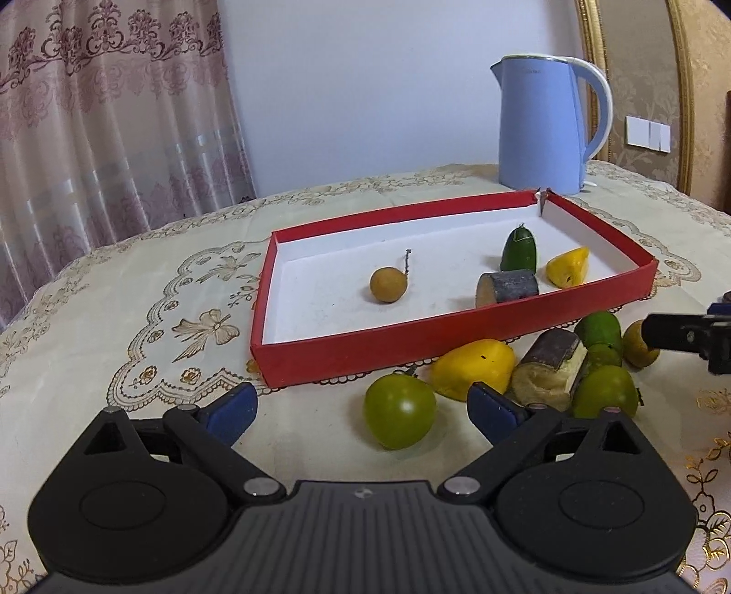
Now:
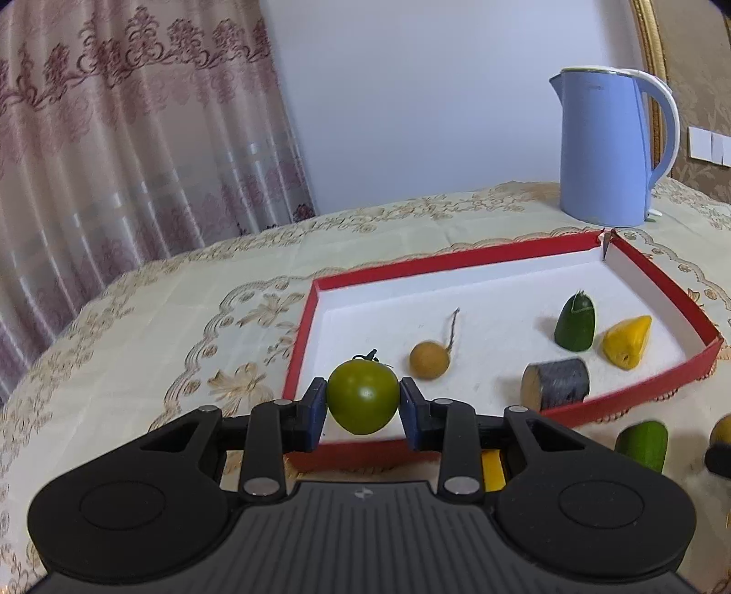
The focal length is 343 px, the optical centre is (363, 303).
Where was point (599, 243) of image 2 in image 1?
[536, 201]
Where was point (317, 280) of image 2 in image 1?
[276, 233]
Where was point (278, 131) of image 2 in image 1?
[225, 124]
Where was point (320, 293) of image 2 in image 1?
[279, 244]
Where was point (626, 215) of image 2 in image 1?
[561, 185]
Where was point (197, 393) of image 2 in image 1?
[162, 339]
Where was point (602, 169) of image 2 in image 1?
[538, 144]
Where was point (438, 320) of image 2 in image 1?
[391, 260]
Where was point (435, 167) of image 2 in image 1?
[376, 158]
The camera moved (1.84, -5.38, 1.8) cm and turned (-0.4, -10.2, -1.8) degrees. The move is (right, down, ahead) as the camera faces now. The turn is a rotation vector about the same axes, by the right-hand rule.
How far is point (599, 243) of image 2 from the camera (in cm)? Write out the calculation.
In image 1: (536, 201)
Lens distortion: too large to triangulate
Estimated depth ≈ 29.8 cm
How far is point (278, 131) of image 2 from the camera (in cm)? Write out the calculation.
In image 1: (225, 124)
Lens distortion: too large to triangulate
Estimated depth ≈ 116.9 cm
